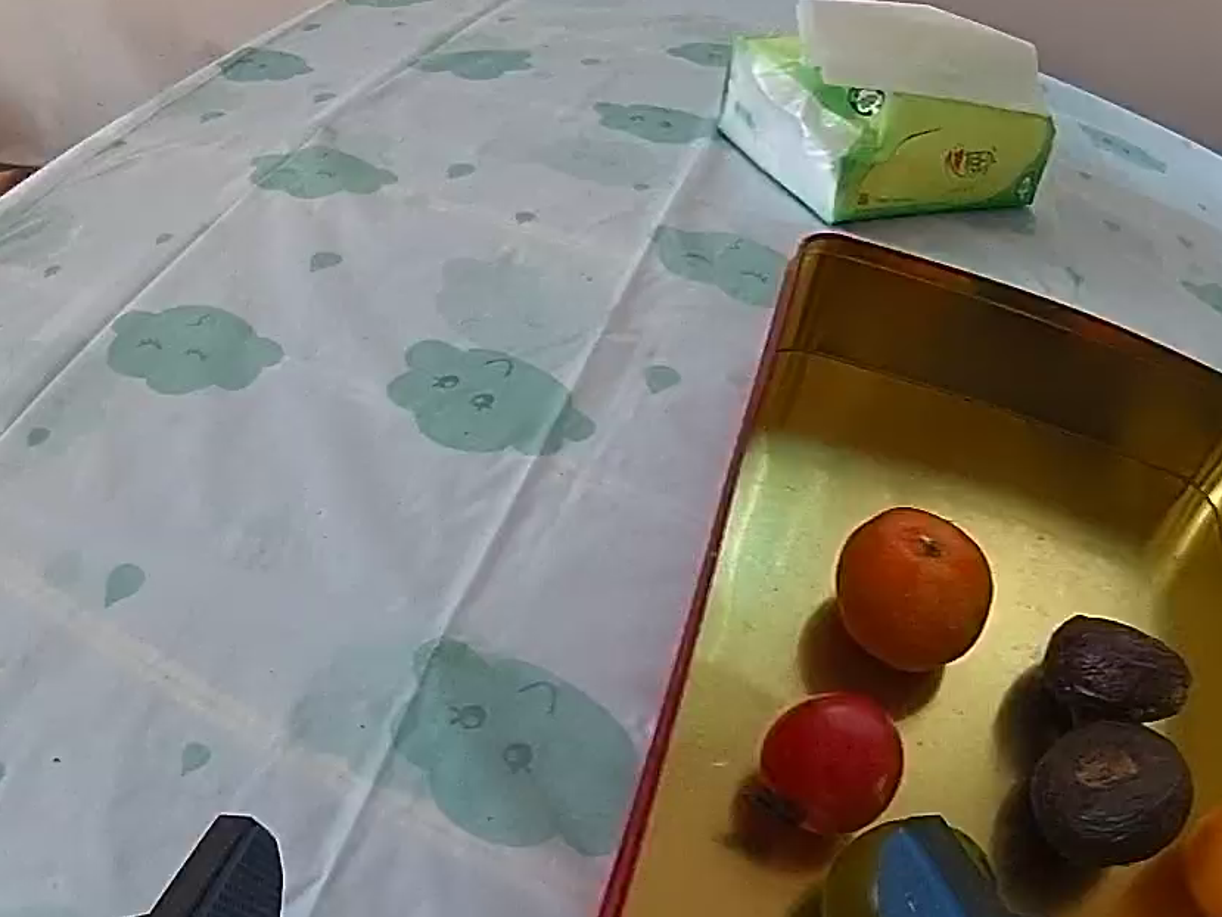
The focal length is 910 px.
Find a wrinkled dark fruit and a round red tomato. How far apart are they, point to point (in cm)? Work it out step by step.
Wrinkled dark fruit: at (1106, 671), depth: about 19.7 cm
Round red tomato: at (827, 757), depth: about 18.0 cm
Offset in the image plane: about 8.0 cm
Depth offset = 19.7 - 18.0 = 1.7 cm
Distance = sqrt(offset in the image plane^2 + depth offset^2) = sqrt(8.0^2 + 1.7^2) = 8.2 cm
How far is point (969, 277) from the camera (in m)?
0.252
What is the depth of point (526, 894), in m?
0.186
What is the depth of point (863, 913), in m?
0.160
